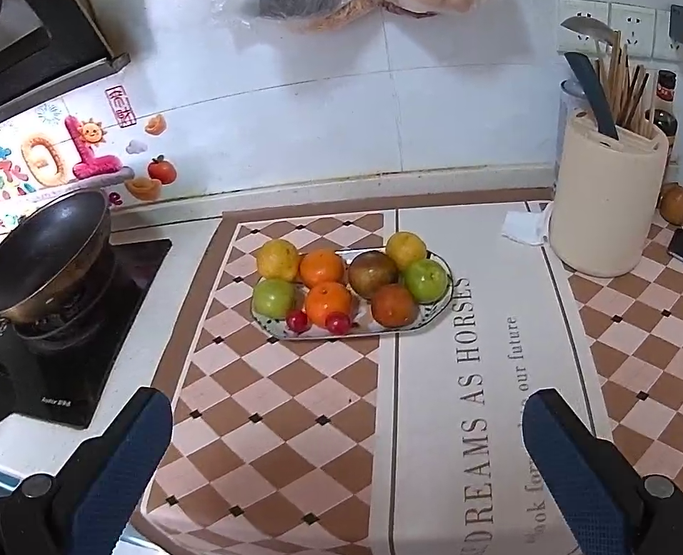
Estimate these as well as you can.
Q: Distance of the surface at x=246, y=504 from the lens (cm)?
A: Looks like 43.3 cm.
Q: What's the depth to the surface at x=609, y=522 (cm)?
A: 6.5 cm or so.
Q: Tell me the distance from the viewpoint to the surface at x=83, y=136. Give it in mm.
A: Roughly 729 mm from the viewpoint.
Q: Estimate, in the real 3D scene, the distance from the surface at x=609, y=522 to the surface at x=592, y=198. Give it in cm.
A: I get 53.1 cm.
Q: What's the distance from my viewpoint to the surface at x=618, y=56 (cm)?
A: Roughly 42.6 cm from the viewpoint.
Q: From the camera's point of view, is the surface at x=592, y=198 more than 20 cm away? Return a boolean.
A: true
